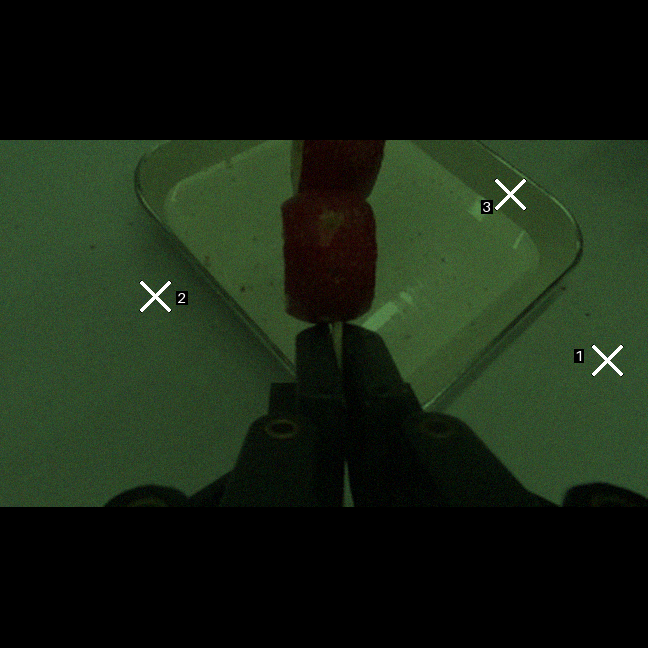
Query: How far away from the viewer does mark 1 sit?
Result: about 7.3 inches
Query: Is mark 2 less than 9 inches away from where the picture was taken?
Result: yes
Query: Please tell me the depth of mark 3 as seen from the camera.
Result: about 8.3 inches
